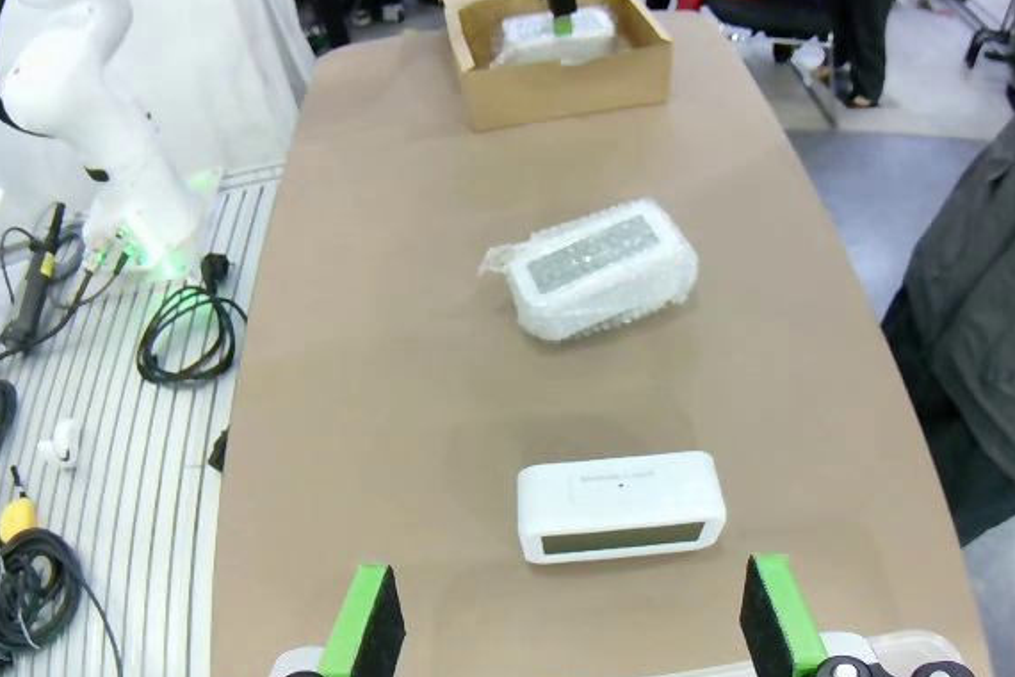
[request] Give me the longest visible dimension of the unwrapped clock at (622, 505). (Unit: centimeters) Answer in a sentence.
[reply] From one end to the other, the unwrapped clock at (622, 505) is roughly 13 cm.
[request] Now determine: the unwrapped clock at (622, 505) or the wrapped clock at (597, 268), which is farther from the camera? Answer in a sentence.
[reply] Given the unwrapped clock at (622, 505) and the wrapped clock at (597, 268), the farther one from the lens is the wrapped clock.
